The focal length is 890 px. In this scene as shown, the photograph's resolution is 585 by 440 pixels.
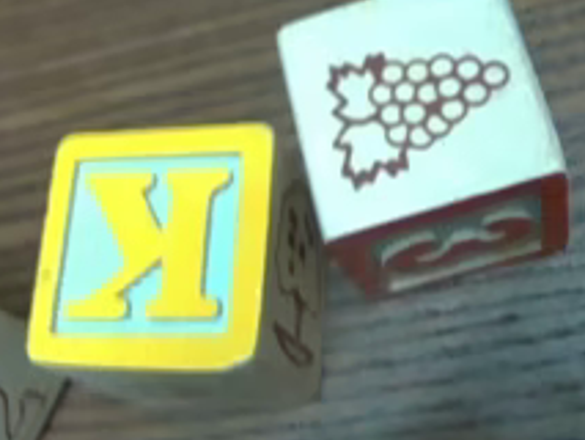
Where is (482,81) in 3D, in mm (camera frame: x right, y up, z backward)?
(23, 17, -106)

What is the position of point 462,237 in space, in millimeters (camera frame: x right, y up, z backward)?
(22, -2, -113)

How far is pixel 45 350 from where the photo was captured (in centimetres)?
10.8

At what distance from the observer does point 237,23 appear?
0.15 m

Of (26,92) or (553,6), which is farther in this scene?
(26,92)

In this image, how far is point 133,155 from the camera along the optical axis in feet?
0.38

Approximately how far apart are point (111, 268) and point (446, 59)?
4.8cm

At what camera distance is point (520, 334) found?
0.12 m

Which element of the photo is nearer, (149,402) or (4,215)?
(149,402)

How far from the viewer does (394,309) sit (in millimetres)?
129

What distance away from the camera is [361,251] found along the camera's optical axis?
0.11 meters

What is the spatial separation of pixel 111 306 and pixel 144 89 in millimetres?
57

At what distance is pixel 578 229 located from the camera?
126 millimetres

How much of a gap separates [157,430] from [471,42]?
71mm

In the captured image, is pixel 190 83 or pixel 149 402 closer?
pixel 149 402

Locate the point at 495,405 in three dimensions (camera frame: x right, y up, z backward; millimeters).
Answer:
(28, -26, -121)

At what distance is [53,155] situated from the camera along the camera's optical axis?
15.5 centimetres

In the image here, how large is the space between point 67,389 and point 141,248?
40 mm

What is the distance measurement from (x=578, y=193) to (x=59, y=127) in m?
0.09

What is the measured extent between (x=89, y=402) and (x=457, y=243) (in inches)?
2.41

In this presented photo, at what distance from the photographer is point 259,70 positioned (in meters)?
0.15
